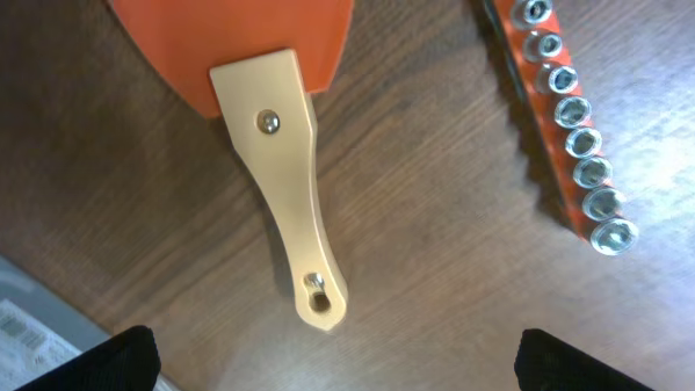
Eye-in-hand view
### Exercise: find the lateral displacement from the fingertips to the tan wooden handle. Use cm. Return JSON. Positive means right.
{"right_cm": -2.0}

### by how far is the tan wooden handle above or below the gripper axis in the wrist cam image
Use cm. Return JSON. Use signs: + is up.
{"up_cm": 1.8}

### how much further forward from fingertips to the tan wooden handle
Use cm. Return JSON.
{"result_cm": 7.8}

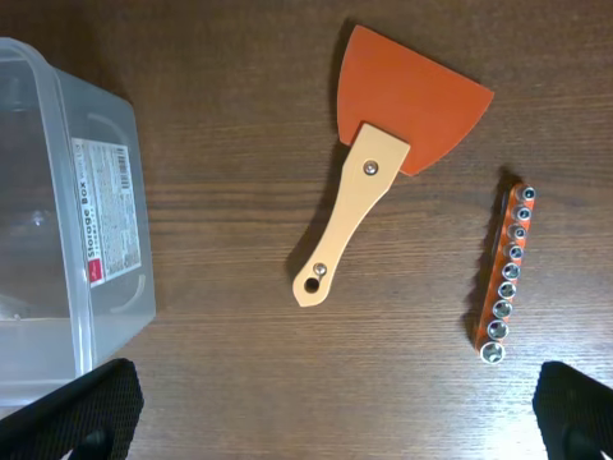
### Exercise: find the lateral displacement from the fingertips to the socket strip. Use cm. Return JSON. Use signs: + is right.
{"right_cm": 11.3}

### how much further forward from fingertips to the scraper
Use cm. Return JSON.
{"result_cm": 19.0}

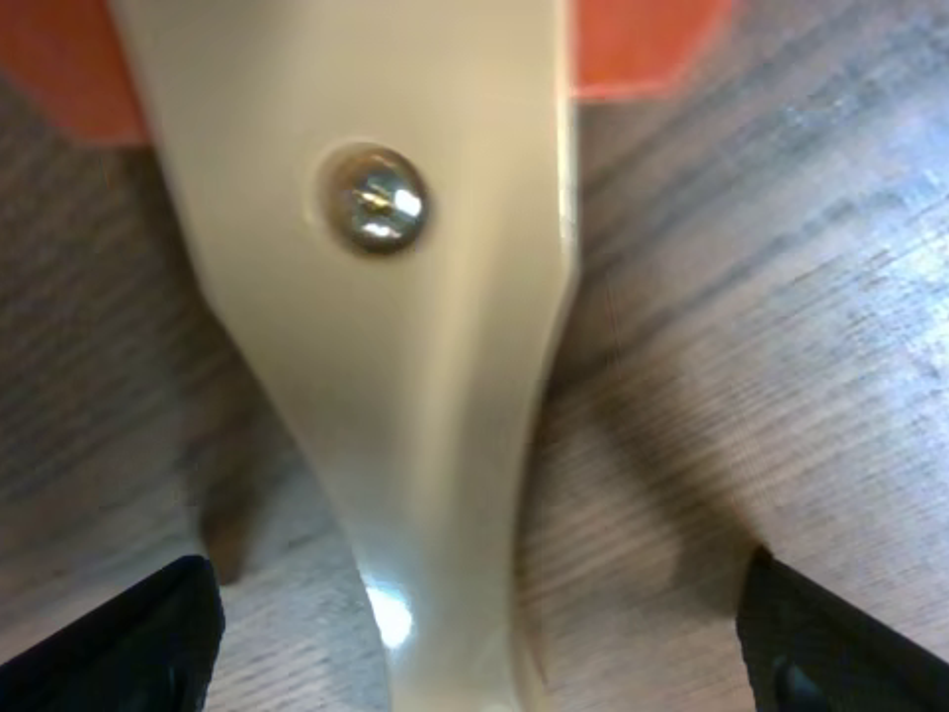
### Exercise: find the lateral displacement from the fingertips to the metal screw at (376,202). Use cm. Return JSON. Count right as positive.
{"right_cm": -0.8}

